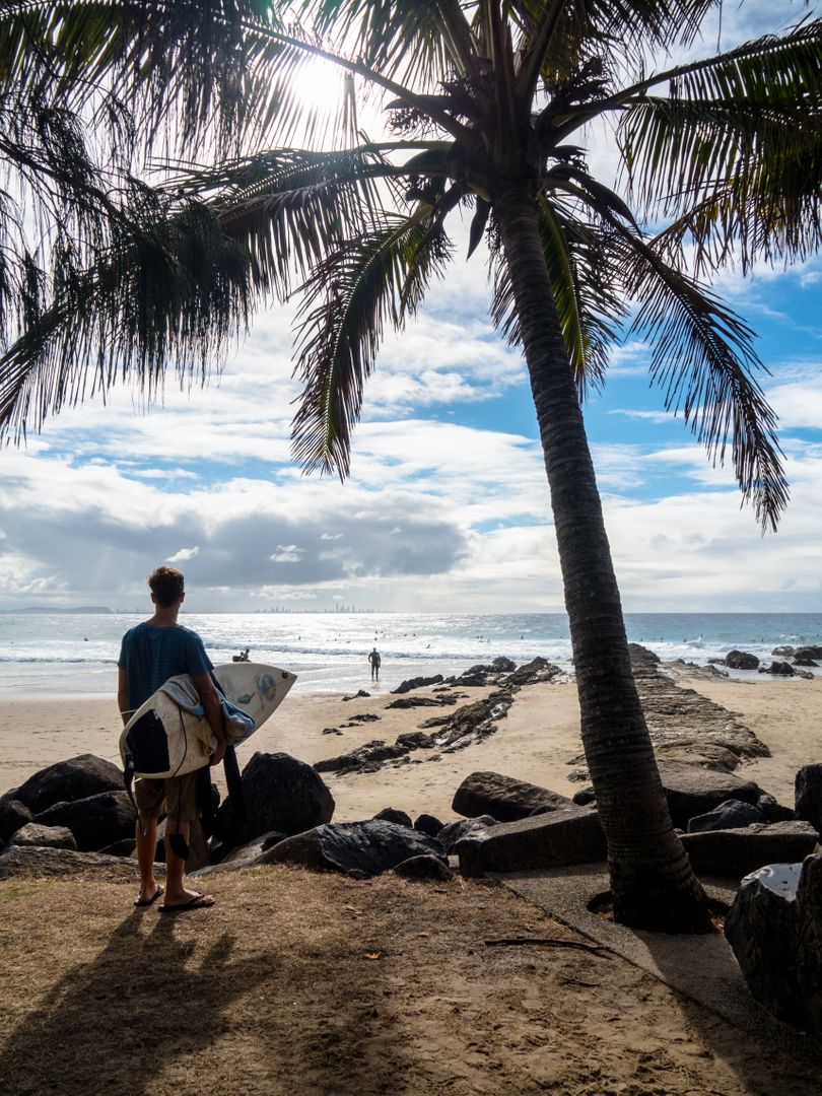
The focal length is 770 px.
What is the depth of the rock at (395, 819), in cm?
735.5
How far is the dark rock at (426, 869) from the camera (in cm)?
487.5
